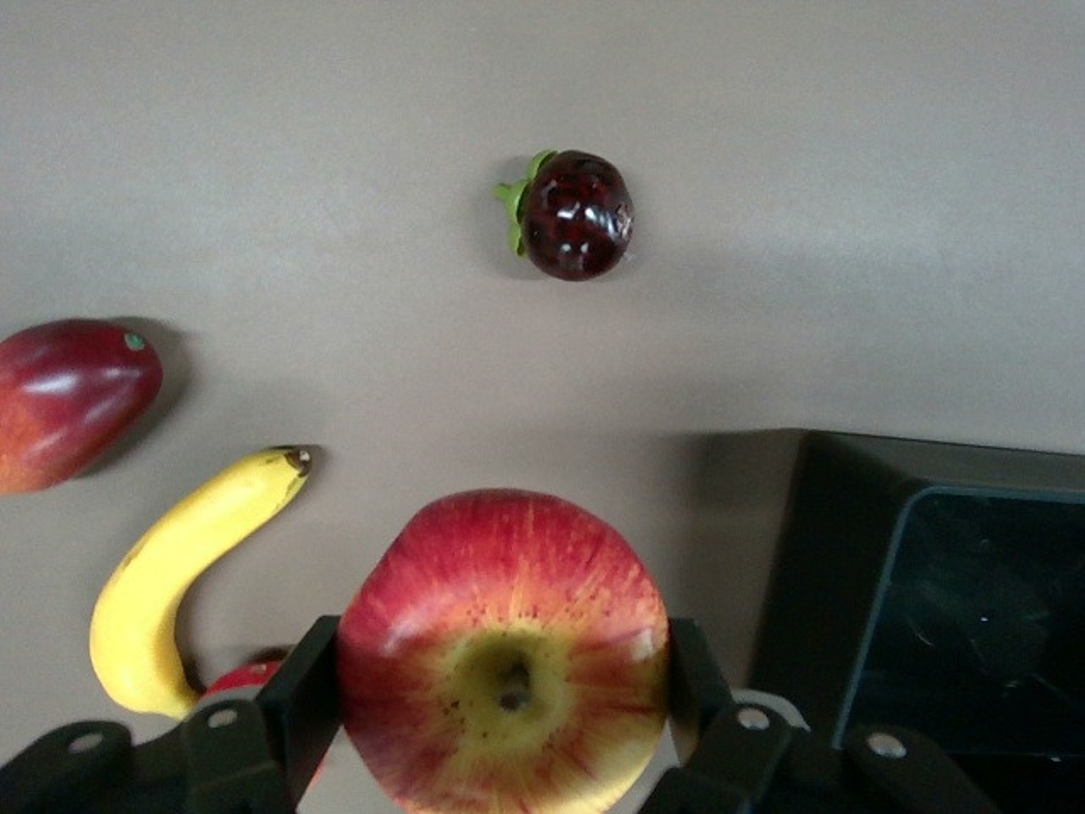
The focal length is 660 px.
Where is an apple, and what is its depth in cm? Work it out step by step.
Pixel: (502, 636)
Edges: (338, 651), (667, 651)
Apparent size = 667 − 338 = 329 px
True size ≈ 6.7 cm
Distance = focal length × true size ÷ apparent size = 660 × 6.7 ÷ 329 = 13.4 cm
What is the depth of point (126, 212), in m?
0.336
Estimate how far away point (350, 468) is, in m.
0.379
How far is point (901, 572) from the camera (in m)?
0.425
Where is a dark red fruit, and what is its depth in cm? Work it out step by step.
Pixel: (578, 204)
Edges: (566, 279), (587, 155)
Apparent size = √((587 − 566)² + (279 − 155)²) = 126 px
True size ≈ 5.8 cm
Distance = focal length × true size ÷ apparent size = 660 × 5.8 ÷ 126 = 30.4 cm
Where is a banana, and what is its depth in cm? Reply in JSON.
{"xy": [133, 645], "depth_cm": 35.7}
